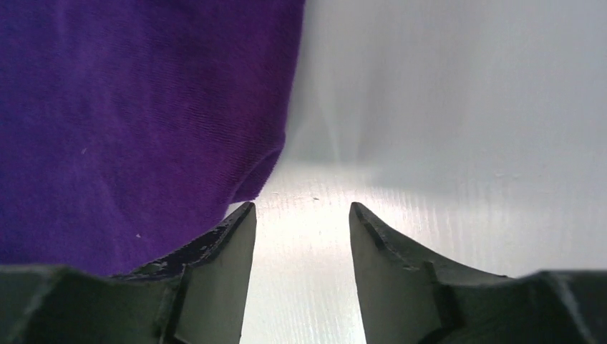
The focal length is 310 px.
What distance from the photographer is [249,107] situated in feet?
0.533

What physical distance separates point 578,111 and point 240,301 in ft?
0.503

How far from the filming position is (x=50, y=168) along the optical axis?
21.9 cm

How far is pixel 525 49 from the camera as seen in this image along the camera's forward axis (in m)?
0.125

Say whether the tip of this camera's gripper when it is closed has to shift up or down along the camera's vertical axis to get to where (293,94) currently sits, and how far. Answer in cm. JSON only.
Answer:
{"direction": "up", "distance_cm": 5.7}

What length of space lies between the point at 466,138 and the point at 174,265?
131 millimetres

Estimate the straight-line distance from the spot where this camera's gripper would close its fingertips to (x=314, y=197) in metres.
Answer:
0.027

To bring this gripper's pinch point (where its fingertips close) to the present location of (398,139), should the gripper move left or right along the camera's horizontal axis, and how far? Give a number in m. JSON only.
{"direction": "right", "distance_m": 0.047}

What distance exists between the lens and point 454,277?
63mm

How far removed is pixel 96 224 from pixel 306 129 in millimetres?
174

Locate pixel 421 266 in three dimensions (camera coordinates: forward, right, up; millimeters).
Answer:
(75, 28, -23)

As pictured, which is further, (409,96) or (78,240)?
(78,240)

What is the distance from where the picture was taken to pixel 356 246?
0.407 feet

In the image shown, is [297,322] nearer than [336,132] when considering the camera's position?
No

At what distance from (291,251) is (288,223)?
0.020 metres

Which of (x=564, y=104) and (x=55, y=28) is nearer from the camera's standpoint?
(x=564, y=104)

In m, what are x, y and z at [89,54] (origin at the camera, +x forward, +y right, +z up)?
(0.181, -0.129, 0.070)

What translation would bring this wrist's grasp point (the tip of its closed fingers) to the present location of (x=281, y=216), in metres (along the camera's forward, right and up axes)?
(0.037, -0.013, -0.010)

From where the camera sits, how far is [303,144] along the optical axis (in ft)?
0.548

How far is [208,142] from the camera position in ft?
0.565

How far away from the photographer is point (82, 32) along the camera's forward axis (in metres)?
0.177

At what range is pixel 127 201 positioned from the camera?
20.5 centimetres

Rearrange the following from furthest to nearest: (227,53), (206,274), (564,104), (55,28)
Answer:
(55,28)
(227,53)
(564,104)
(206,274)

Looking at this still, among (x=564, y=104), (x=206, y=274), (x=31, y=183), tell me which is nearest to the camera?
(x=206, y=274)

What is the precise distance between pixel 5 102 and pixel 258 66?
0.187m

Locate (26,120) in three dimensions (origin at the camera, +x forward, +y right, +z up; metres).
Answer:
(0.209, -0.192, 0.035)

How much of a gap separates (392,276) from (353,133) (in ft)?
0.308
